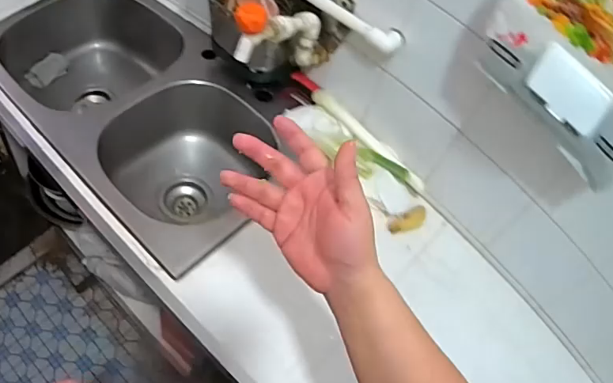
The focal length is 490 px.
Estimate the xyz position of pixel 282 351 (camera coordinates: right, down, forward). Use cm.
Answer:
(-2.9, 22.0, 65.2)

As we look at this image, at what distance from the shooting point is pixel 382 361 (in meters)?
0.363

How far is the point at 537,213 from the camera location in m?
0.720

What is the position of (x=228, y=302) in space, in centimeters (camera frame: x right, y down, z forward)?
(-10.9, 15.7, 67.4)

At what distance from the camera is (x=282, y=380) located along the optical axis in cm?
62.8

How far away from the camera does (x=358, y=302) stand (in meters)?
0.379

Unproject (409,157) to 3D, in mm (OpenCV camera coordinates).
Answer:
(183, -61, 852)

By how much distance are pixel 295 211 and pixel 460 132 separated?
16.74 inches

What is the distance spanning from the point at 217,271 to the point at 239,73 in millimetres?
394

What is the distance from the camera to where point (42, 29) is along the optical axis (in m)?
0.998

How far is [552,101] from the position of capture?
47.2cm

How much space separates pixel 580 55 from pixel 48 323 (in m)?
1.489

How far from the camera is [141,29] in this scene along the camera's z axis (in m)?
1.069

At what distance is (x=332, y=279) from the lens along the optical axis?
392 mm

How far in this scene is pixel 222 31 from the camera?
0.839 meters
